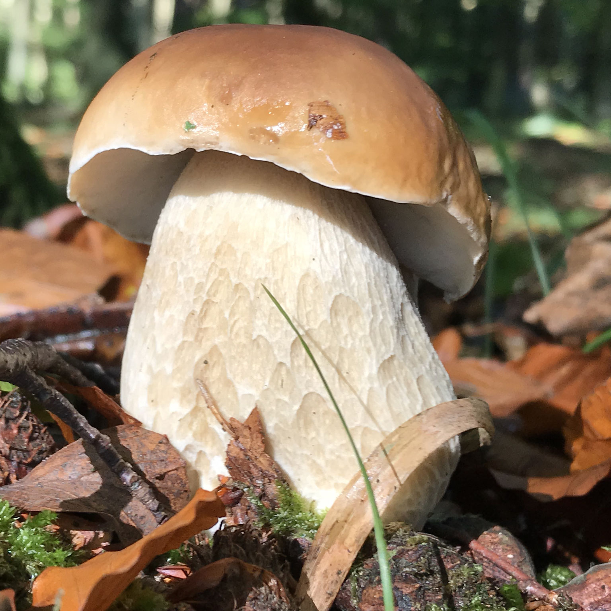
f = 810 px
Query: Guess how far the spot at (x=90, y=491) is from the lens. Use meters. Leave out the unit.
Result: 0.154
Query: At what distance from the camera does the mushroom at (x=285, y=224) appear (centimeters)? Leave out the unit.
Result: 17.2
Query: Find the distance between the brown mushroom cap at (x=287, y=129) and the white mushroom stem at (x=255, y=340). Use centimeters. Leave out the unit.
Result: 4.5
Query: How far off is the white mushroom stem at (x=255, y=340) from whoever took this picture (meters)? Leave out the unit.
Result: 0.171
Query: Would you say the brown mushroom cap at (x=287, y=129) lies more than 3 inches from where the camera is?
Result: Yes.
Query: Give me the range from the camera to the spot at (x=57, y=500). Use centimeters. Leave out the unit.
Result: 15.1
